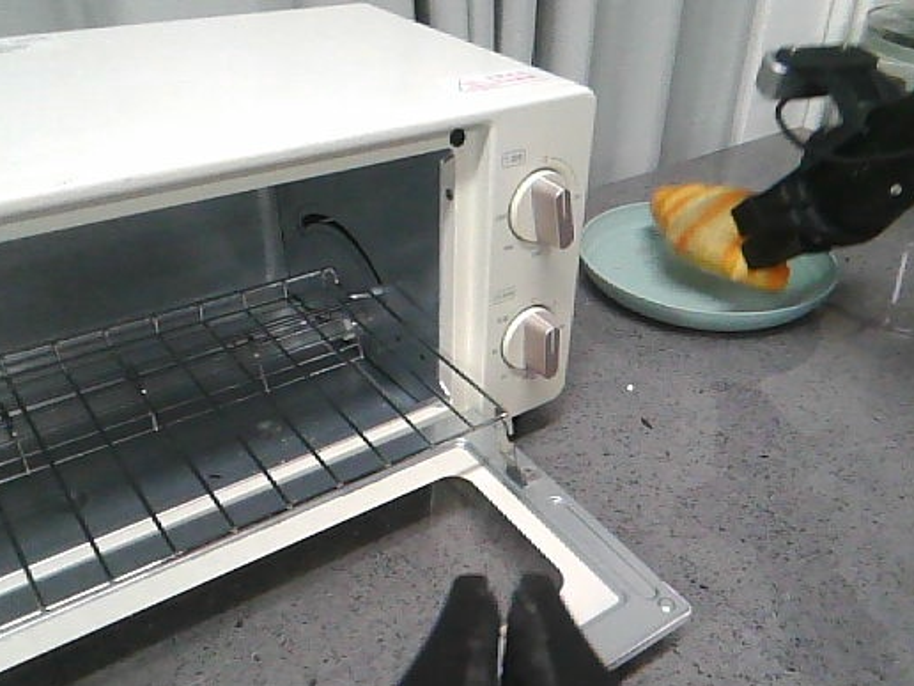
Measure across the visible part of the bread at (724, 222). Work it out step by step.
Actual span ~ 6.0 cm
Edges: (710, 272), (735, 188)
Span in pixels = sqrt((735 - 710)**2 + (272 - 188)**2) = 88 px
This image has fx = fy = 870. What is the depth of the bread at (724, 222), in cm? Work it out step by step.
Depth = focal length * actual span / span in pixels = 870 * 6.0 / 88 = 59.3 cm
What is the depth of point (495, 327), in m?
0.42
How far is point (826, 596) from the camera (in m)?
0.41
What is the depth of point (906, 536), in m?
0.45
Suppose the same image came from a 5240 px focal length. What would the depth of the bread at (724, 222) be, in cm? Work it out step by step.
Depth = focal length * actual span / span in pixels = 5240 * 6.0 / 88 = 357.3 cm
